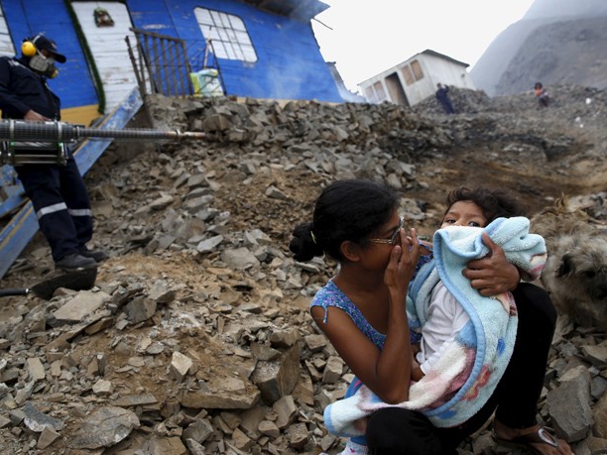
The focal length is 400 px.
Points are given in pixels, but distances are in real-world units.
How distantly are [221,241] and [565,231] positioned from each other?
2.97 metres

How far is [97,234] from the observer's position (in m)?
5.17

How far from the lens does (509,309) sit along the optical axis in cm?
143

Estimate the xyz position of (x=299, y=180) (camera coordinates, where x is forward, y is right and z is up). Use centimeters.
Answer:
(577, -7, 67)

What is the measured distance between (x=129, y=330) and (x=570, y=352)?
2.61 metres

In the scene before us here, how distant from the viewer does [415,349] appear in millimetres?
1607

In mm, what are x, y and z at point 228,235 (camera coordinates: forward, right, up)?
(4266, -803, -85)

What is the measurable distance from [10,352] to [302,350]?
191 cm

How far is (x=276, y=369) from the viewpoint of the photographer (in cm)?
242

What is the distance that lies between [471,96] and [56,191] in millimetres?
24601

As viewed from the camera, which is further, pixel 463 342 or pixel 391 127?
pixel 391 127

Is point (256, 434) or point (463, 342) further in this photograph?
point (256, 434)

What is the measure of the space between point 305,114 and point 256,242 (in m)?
4.59

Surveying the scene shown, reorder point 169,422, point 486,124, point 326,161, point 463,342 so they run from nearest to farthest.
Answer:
point 463,342, point 169,422, point 326,161, point 486,124

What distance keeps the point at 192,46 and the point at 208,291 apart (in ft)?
27.7

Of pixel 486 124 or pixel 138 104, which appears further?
pixel 486 124

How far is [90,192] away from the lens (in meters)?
5.95

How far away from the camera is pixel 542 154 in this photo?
9.96 m

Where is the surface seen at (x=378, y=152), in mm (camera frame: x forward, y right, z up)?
(7642, 1408, 1425)

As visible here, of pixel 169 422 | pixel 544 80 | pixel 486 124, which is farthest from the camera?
pixel 544 80

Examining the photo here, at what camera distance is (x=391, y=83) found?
26.6m

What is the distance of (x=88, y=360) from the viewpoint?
2.39m

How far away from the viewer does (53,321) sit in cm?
274
